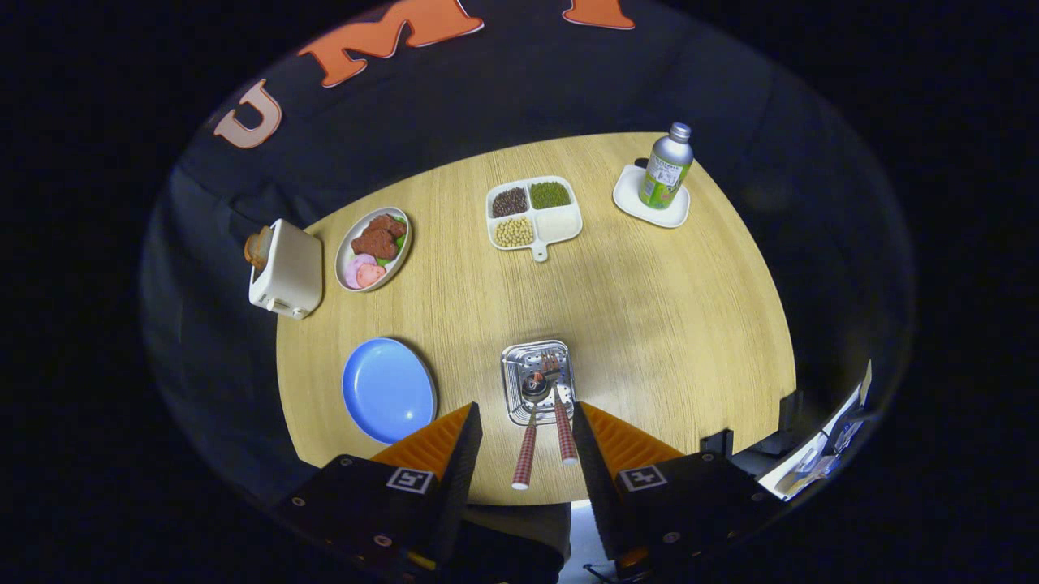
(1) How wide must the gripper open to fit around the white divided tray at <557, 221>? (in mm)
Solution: 155 mm
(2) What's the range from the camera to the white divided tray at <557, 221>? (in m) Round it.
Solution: 0.41 m
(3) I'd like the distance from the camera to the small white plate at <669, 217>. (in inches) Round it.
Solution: 15 in
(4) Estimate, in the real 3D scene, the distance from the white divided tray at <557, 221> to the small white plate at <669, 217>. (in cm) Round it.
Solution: 19 cm
